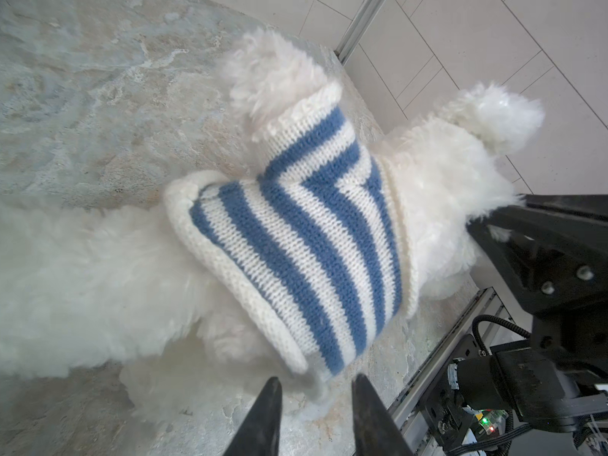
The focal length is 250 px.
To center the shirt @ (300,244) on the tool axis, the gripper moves 5 mm to the left and 43 mm up.
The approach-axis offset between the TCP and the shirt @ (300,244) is 26 mm.
